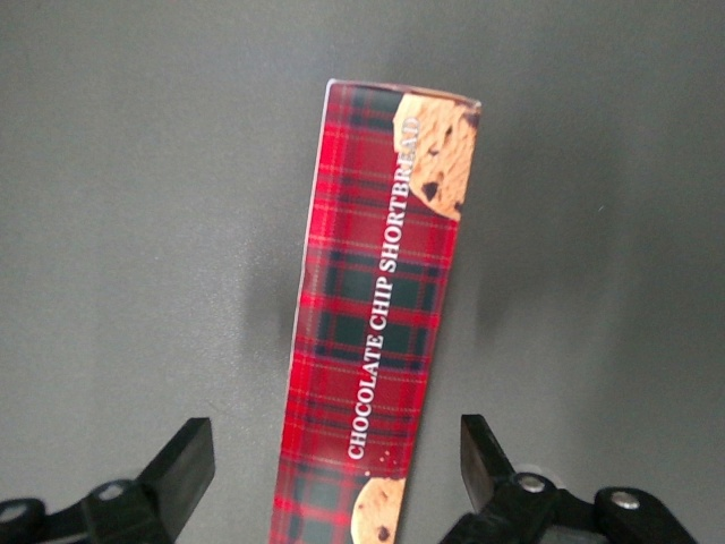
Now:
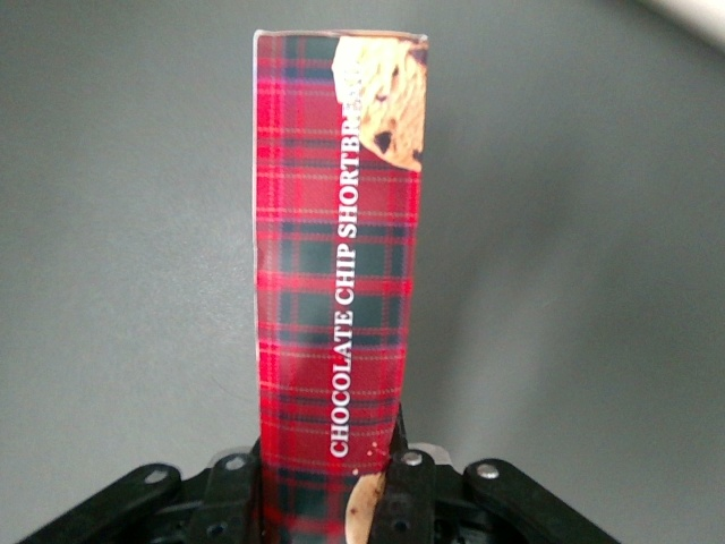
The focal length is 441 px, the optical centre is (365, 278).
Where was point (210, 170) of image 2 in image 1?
[144, 157]
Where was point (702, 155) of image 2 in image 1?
out of view
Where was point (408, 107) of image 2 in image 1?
moved
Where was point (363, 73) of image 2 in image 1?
moved
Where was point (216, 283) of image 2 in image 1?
[181, 288]
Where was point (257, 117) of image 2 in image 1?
moved
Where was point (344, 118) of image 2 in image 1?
moved
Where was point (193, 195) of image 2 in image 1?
[132, 190]
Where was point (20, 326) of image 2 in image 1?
out of view
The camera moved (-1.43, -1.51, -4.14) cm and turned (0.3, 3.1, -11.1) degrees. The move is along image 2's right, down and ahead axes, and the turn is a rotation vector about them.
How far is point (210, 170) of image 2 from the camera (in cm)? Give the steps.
Match in image 1: (144, 157)
Lens distortion: small
Without the rotation = (144, 157) rotated by (-0.3, -3.1, 11.1) degrees = (142, 113)
Parallax in x = 142 − 210 = -68 px
Pixels from centre = 142 − 365 = -223 px
Depth = (focal length × move right − pixels from centre × move ahead) ÷ parallax = (441 × (-1.43) − (-223) × (-4.14)) ÷ (-68) = (-630.63 − 923.22) ÷ (-68) = -1553.85 ÷ (-68) = 22.9 cm
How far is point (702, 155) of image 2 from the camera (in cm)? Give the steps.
Match in image 1: out of view, so can't triangulate
Depth by eye ≈ 23.3 cm
